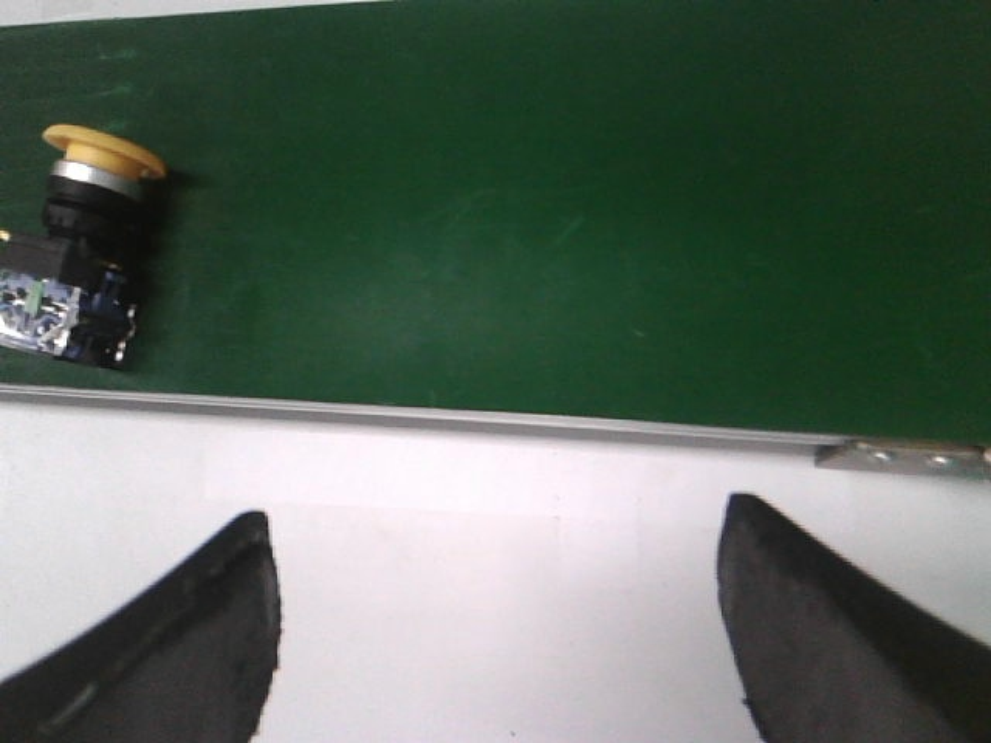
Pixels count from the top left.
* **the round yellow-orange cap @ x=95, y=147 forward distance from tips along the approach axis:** 17 cm
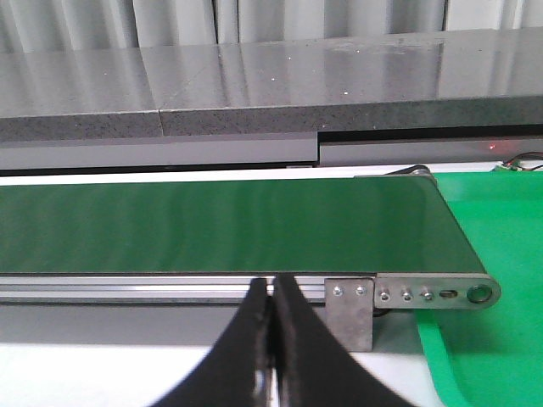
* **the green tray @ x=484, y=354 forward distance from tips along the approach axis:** 15 cm
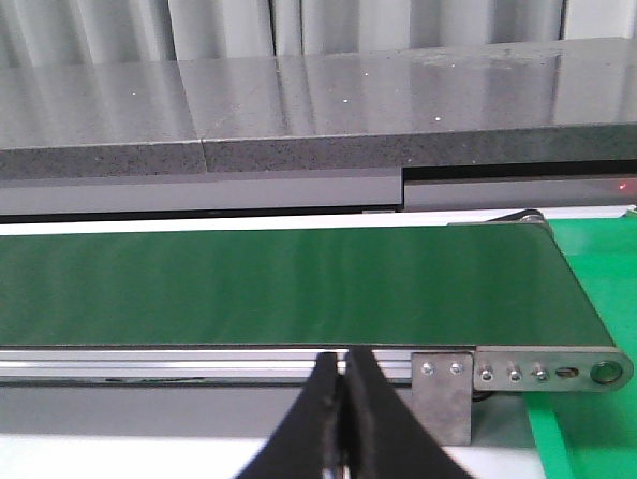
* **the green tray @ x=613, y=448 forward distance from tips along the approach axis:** 15 cm
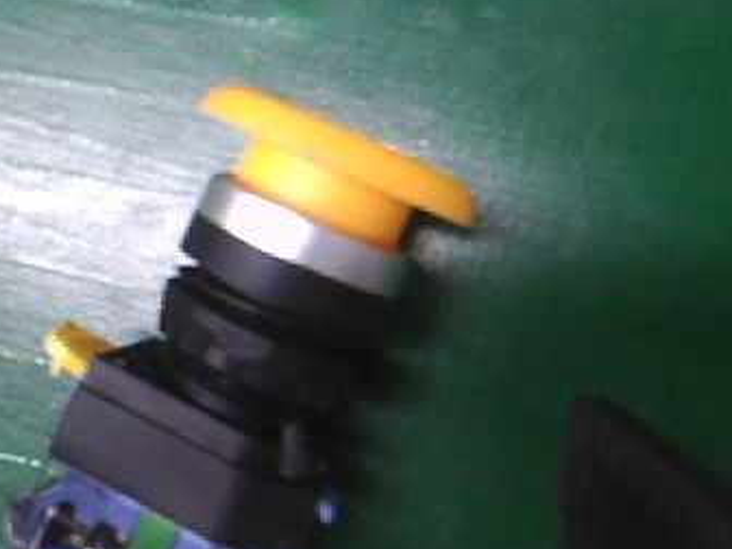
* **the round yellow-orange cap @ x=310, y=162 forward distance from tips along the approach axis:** 3 cm
